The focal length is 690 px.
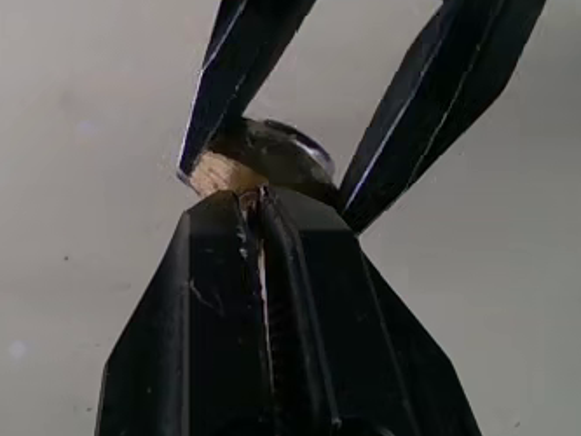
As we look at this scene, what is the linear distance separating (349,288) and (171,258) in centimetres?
2.0

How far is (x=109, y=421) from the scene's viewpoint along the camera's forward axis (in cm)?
6.2

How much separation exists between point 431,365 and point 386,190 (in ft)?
0.17

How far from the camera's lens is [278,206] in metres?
0.09

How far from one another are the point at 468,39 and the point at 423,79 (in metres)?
0.01

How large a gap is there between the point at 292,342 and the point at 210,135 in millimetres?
55

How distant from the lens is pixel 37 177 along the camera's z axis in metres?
0.23

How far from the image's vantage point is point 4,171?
0.755 ft

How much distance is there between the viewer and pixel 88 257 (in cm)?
21.2

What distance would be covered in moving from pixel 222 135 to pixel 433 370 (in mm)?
60

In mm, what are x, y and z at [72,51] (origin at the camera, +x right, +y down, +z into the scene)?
(-90, -69, 271)

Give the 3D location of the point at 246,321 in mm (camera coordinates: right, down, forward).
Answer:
(-4, 10, 67)

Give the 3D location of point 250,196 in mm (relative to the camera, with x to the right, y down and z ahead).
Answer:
(-6, -3, 97)

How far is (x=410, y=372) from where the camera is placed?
6.7 cm

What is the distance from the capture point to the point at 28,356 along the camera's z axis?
0.625ft

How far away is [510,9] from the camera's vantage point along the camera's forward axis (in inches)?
4.77

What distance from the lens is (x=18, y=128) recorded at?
0.24 m
